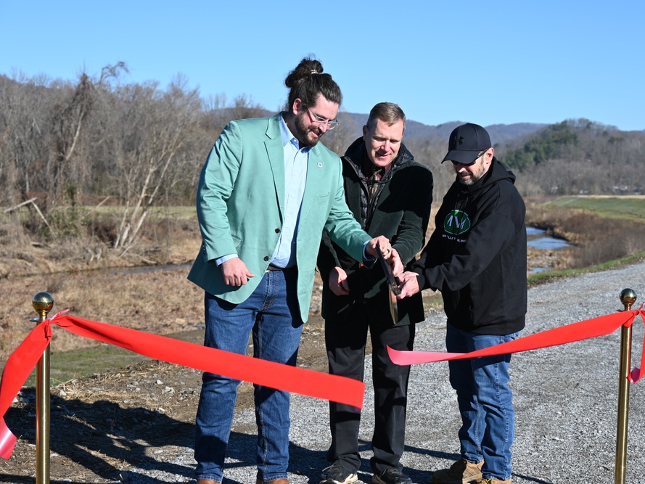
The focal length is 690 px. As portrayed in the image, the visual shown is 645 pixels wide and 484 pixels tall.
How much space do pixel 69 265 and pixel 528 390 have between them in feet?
71.6

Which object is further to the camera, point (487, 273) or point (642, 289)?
point (642, 289)

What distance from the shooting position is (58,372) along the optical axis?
28.2ft

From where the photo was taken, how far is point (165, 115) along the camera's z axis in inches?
1247

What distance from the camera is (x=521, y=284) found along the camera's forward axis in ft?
13.0

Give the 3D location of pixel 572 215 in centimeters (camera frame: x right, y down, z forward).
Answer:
(1964, -211, 5423)

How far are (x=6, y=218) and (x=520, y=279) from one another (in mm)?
25372

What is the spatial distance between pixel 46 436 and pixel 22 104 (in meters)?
40.9

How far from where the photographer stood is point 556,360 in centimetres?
772

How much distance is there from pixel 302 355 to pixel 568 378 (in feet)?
10.1

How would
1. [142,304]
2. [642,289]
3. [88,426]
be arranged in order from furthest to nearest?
[142,304] > [642,289] > [88,426]

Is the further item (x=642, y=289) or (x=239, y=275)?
(x=642, y=289)

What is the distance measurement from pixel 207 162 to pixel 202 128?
4575cm

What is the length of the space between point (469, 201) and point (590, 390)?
3.47 m

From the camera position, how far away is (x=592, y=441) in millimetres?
5050

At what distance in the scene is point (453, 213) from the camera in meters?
4.07

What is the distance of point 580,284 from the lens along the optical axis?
14548 millimetres

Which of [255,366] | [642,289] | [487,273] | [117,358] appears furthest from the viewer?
[642,289]

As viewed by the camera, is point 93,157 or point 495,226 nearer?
point 495,226

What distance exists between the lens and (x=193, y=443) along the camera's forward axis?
496 cm

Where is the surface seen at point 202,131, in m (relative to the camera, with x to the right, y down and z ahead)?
(-7.23, -6.62, 41.84)

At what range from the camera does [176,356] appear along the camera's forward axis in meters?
3.31

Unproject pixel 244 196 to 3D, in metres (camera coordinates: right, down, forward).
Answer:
(-0.40, -0.24, 3.59)
